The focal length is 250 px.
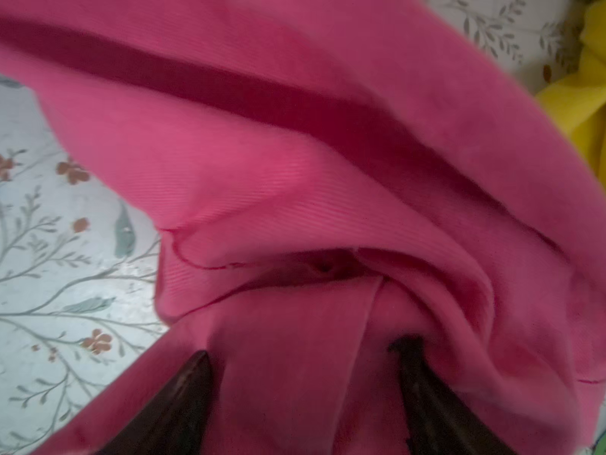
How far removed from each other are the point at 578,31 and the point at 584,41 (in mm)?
32

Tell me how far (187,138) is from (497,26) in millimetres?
198

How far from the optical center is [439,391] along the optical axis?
2.90 inches

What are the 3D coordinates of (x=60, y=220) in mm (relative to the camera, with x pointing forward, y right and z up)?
(142, -133, 4)

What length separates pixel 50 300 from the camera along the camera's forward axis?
0.485 ft

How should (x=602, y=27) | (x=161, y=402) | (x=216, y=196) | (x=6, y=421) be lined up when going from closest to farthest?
(x=161, y=402) → (x=216, y=196) → (x=602, y=27) → (x=6, y=421)

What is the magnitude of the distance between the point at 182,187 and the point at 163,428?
0.219 ft

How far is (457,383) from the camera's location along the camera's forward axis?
0.077m

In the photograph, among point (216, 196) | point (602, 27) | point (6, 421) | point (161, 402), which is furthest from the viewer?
point (6, 421)

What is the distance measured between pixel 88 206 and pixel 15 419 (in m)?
0.129

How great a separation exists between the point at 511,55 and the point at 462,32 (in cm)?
3.7

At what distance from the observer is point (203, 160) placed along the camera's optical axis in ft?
0.276

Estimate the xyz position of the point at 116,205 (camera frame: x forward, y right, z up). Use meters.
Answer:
(0.144, -0.105, 0.012)

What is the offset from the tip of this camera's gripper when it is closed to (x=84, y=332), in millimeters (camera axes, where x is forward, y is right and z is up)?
(57, -131, -9)

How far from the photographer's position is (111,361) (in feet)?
0.516

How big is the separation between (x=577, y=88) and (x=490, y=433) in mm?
172

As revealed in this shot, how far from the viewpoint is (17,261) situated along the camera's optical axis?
5.62 inches

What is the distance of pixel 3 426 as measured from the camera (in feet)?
0.513

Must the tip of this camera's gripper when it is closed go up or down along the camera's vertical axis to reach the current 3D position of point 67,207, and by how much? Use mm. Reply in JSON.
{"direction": "up", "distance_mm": 59}

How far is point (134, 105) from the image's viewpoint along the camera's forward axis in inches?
3.12

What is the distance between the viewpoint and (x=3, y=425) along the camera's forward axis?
0.156 meters

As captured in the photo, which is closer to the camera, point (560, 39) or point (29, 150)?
point (29, 150)

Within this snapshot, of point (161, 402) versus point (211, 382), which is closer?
point (161, 402)

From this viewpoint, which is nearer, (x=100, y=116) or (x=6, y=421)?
(x=100, y=116)

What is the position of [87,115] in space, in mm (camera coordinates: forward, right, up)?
(84, -71, 34)

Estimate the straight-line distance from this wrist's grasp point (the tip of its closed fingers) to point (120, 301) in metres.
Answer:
0.124

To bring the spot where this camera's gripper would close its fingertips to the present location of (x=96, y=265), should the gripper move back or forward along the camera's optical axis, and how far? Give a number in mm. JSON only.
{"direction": "forward", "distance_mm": 52}
